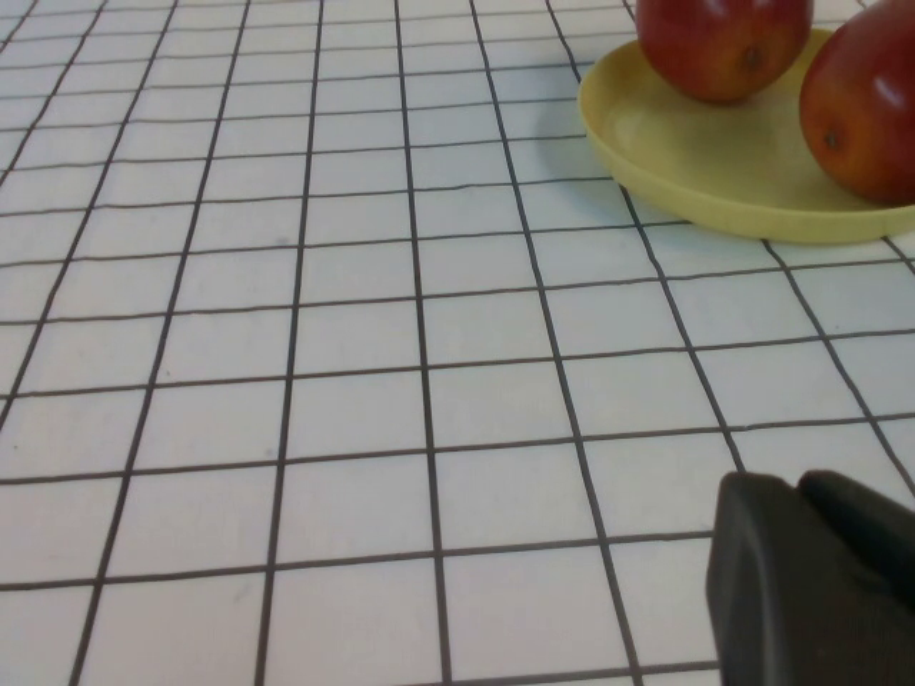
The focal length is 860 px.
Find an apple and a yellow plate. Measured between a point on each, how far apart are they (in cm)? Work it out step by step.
Apple: at (719, 50), depth ≈ 40.6 cm
Yellow plate: at (735, 170), depth ≈ 40.4 cm
Gap across the image ≈ 5.7 cm
Depth gap = 40.6 - 40.4 = 0.2 cm
Straight-line distance = √(gap across the image² + depth gap²) = √(5.7² + 0.2²) = 5.7 cm
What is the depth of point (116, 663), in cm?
23.7
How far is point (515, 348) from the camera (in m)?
0.325
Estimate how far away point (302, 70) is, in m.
0.503
